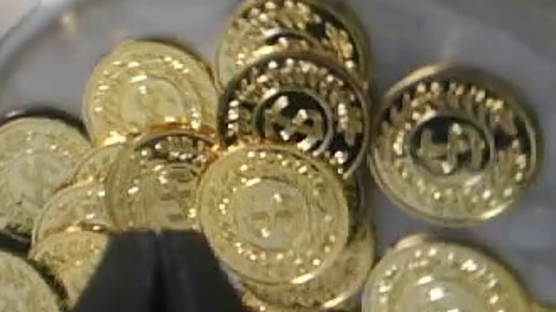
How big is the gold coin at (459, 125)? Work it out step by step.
Physical size ≈ 3.4 cm
Edges: (444, 224), (469, 69)
Size in the image = √((469 - 444)² + (224 - 69)²) = 157 px
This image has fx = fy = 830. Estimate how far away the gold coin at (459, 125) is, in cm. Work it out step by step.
Depth = focal length · physical size / size in the image = 830 · 3.4 / 157 = 18.0 cm
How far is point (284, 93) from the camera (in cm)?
18.5
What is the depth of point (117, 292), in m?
0.10
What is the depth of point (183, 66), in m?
0.19
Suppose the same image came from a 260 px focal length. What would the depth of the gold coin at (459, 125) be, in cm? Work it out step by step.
Depth = focal length · physical size / size in the image = 260 · 3.4 / 157 = 5.6 cm
